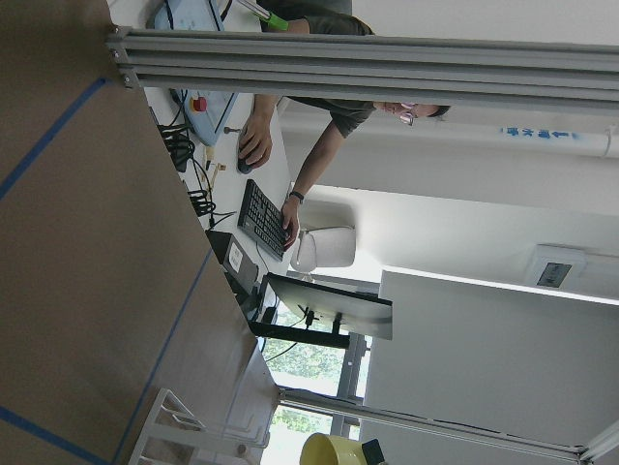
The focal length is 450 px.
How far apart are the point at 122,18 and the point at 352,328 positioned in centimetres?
101.7

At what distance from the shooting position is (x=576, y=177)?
7.484 ft

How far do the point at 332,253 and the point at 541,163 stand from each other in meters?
1.244

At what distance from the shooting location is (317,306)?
1231 millimetres

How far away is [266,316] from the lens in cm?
150.4

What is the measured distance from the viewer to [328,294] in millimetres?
1098

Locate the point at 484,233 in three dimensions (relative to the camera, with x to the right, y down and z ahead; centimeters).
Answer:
(96.4, -0.6, 249.2)

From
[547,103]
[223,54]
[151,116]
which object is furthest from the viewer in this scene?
[151,116]

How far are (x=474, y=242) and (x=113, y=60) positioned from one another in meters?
2.353

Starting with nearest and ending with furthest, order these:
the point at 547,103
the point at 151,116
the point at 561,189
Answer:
the point at 547,103, the point at 151,116, the point at 561,189

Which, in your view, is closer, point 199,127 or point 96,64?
point 96,64

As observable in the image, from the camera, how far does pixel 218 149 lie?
3.555 feet

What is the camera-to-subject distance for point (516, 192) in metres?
2.290

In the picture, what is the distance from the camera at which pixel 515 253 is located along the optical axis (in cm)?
255.5

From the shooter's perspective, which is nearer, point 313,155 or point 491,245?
point 313,155

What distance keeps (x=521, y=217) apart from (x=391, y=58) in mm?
2117

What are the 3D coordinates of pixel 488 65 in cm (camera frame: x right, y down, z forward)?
(17.8, -16.9, 44.7)

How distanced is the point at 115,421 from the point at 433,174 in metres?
2.098

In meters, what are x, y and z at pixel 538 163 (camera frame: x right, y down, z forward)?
(1.197, -0.376, 2.357)

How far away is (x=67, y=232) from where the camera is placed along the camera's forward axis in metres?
0.511

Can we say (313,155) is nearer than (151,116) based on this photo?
No

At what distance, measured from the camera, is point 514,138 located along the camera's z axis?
232.7cm

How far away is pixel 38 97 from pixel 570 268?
2622mm
